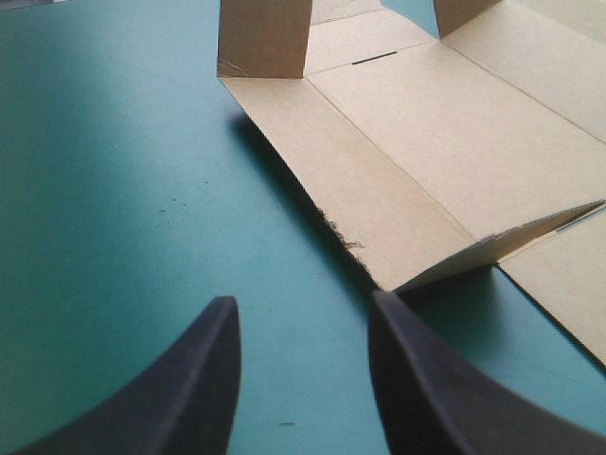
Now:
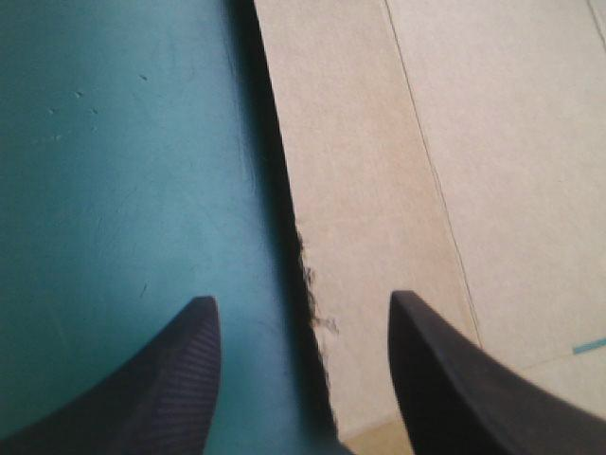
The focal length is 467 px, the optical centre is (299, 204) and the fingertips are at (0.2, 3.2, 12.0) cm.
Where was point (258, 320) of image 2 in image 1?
[318, 272]
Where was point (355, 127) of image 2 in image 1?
[335, 155]
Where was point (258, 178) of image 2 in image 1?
[288, 205]
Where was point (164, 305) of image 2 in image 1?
[256, 280]
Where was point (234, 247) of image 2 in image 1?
[287, 241]
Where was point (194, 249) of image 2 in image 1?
[264, 249]
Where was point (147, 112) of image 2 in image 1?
[213, 196]
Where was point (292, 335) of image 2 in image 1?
[340, 268]
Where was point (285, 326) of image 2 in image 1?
[337, 270]
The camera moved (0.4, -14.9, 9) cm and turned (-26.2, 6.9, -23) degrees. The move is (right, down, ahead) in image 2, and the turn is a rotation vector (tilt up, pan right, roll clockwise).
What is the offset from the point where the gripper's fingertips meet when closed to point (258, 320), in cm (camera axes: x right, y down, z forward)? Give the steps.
In image 1: (318, 272)
Lens distortion: small
Without the rotation = (318, 272) rotated by (26.2, -6.9, 23) degrees = (277, 49)
Parallax in y = 49 - 320 = -271 px
Pixels from centre = 49 - 204 = -155 px
Depth = (focal length × move down - pixels from centre × move ahead) / parallax = (467 × (-14.9) - (-155) × 9) / (-271) = (-6958.3 - (-1395)) / (-271) = -5563.3 / (-271) = 20.5 cm
Right of the camera = (x - centre x) × depth / focal length = (258 - 299) × 20.5 / 467 = -1.8 cm
Down from the camera = (y - centre y) × depth / focal length = (320 - 204) × 20.5 / 467 = 5.1 cm
Offset = (right, down, depth) - fingertips = (-1.8, 5.1, 20.5) - (0.2, 3.2, 12.0) = (-2.0, 1.9, 8.5) cm
Would closing now pinch that exact spot? no
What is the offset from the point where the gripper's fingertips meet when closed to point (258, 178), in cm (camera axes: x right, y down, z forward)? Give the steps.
In image 1: (288, 205)
Lens distortion: small
Without the rotation = (288, 205) rotated by (26.2, -6.9, 23) degrees = (275, -37)
Parallax in y = -37 - 178 = -215 px
Pixels from centre = -37 - 204 = -241 px
Depth = (focal length × move down - pixels from centre × move ahead) / parallax = (467 × (-14.9) - (-241) × 9) / (-215) = (-6958.3 - (-2169)) / (-215) = -4789.3 / (-215) = 22.3 cm
Right of the camera = (x - centre x) × depth / focal length = (258 - 299) × 22.3 / 467 = -2.0 cm
Down from the camera = (y - centre y) × depth / focal length = (178 - 204) × 22.3 / 467 = -1.2 cm
Offset = (right, down, depth) - fingertips = (-2.0, -1.2, 22.3) - (0.2, 3.2, 12.0) = (-2.2, -4.4, 10.3) cm
Would closing now pinch that exact spot? no
